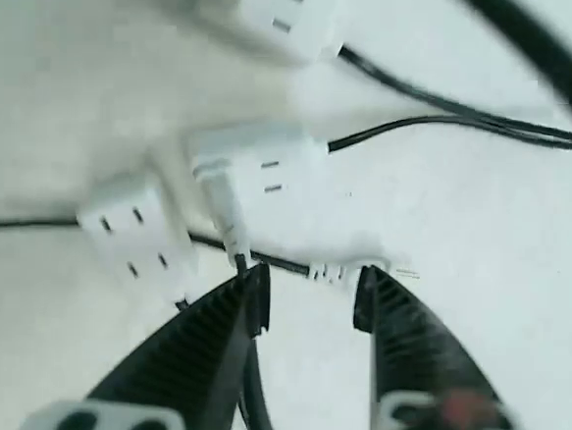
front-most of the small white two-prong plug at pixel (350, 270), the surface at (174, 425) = The surface at (174, 425).
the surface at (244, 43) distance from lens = 17.9 cm.
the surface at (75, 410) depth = 7.3 cm.
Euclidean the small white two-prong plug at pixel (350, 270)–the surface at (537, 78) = 12.7 cm.
